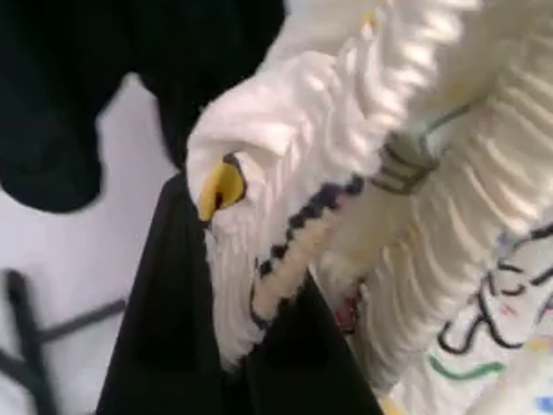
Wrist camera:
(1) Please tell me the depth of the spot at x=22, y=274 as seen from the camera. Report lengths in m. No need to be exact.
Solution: 0.88 meters
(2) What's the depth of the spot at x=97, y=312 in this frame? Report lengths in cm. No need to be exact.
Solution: 84 centimeters
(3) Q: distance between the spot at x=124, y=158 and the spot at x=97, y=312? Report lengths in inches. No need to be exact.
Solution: 11 inches
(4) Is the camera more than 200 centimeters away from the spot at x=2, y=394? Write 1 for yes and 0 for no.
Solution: 0
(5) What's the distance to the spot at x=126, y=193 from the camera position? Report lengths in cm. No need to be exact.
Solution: 97 centimeters
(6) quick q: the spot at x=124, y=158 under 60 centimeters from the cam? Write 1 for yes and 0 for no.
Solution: 0
